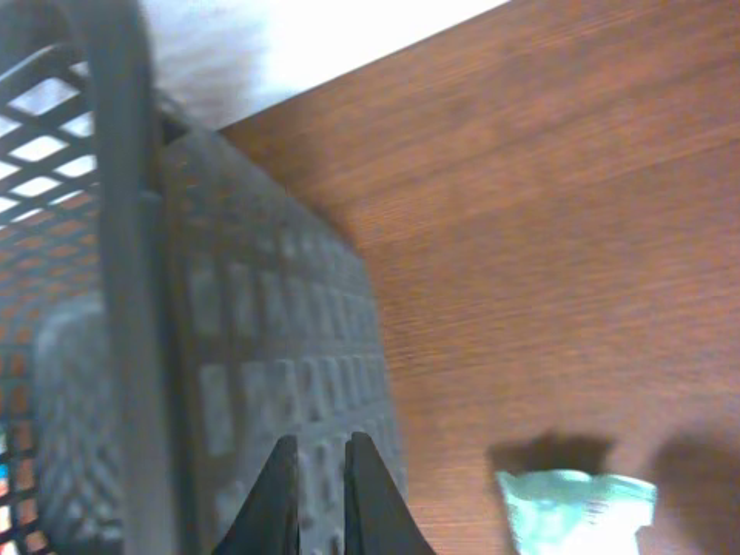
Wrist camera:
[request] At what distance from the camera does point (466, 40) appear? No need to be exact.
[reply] 38 cm.
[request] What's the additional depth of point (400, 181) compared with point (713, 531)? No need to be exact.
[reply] 9 cm.
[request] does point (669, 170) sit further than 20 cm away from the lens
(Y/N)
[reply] Y.
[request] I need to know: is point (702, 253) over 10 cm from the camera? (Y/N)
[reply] Y.
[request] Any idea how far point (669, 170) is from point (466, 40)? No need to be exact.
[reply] 17 cm.
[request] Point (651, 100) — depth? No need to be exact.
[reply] 33 cm.
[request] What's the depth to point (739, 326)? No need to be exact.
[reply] 30 cm.
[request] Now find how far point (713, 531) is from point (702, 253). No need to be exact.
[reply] 16 cm.
